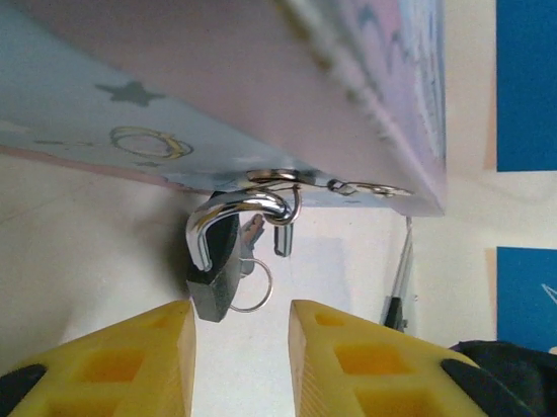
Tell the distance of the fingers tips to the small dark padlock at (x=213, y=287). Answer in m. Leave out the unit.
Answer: 0.02
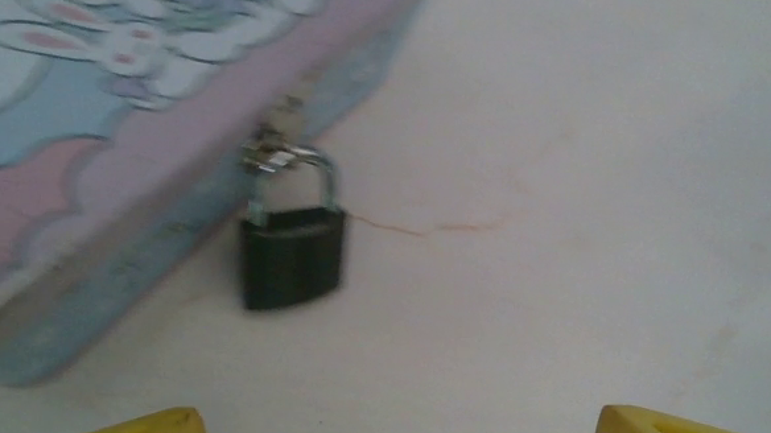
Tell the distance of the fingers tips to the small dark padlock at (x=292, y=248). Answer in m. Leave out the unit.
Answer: 0.07
